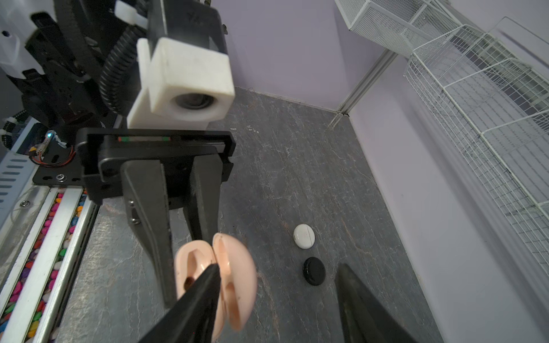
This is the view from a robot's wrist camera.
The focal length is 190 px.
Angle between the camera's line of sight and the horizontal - 51°
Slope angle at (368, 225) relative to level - 0°
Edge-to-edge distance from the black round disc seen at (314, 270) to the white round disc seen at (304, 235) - 0.02 metres
